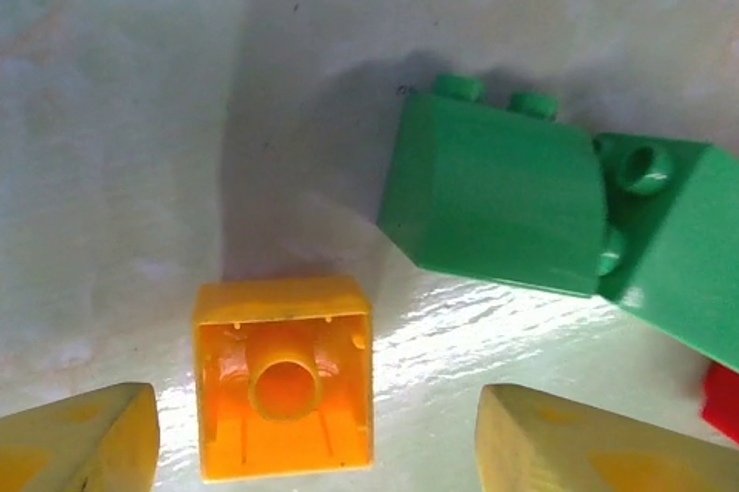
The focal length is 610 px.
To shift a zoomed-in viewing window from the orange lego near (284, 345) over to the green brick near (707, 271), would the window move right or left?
Right
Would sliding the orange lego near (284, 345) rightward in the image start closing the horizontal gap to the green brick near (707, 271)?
Yes
